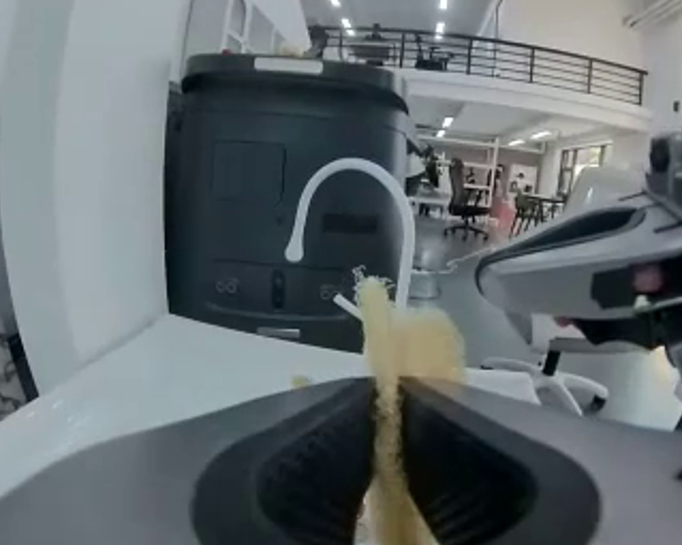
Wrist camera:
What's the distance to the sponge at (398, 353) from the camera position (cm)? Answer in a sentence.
From the viewpoint of this photo, the sponge at (398, 353) is 10.7 cm away.

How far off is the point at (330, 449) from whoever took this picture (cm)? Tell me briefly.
The depth of the point at (330, 449) is 9.0 cm.

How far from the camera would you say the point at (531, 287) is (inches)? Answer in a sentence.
The point at (531, 287) lies at roughly 5.3 in from the camera.

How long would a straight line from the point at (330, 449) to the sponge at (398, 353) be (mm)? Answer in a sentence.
The actual distance between the point at (330, 449) and the sponge at (398, 353) is close to 37 mm.

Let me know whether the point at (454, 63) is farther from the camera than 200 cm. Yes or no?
yes

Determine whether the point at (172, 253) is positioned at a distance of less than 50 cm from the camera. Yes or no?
no

